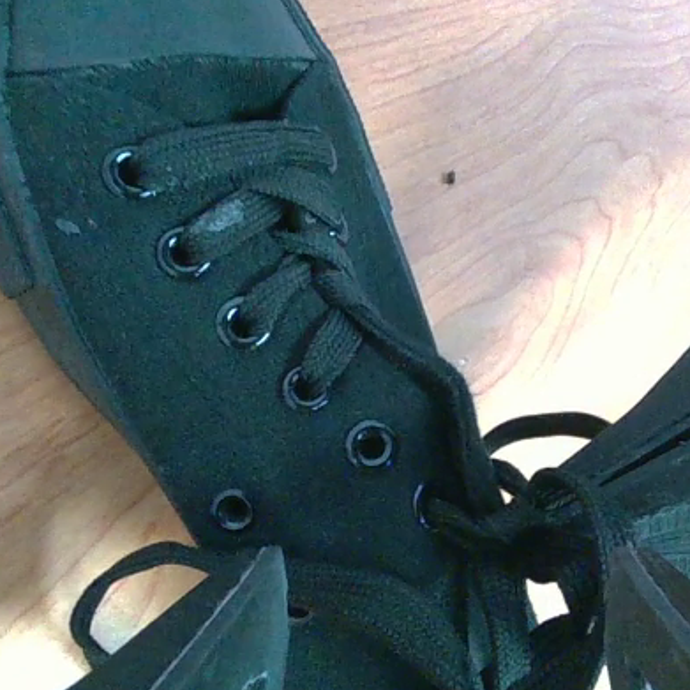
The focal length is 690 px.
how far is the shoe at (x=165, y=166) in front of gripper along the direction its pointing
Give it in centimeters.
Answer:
5.1 centimetres
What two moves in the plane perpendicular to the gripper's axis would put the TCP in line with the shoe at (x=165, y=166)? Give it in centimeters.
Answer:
left: 5.0 centimetres, then up: 4.8 centimetres
